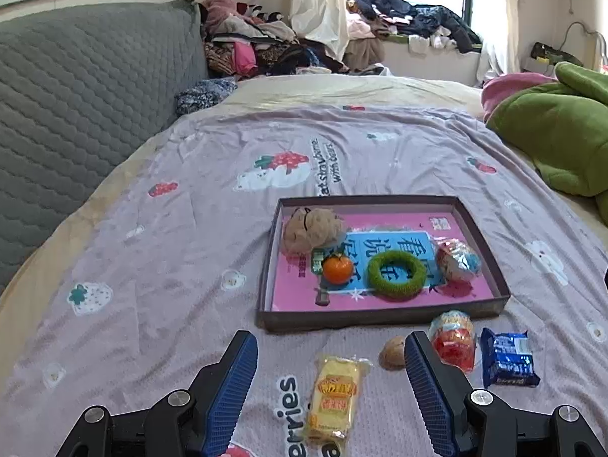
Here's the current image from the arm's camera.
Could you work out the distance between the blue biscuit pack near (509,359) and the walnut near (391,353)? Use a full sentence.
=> In the real scene, the blue biscuit pack near (509,359) and the walnut are separated by 12.9 cm, point to point.
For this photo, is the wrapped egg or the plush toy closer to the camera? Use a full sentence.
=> From the camera's viewpoint, the closer of the wrapped egg and the plush toy is the wrapped egg.
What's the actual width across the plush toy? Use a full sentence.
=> A grasp on the plush toy requires a jaw opening of about 5.9 cm.
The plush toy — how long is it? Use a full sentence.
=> The estimate for the length of the plush toy is 9.1 cm.
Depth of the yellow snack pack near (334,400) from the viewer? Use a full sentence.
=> From where the picture was taken, the yellow snack pack near (334,400) is about 25.5 cm away.
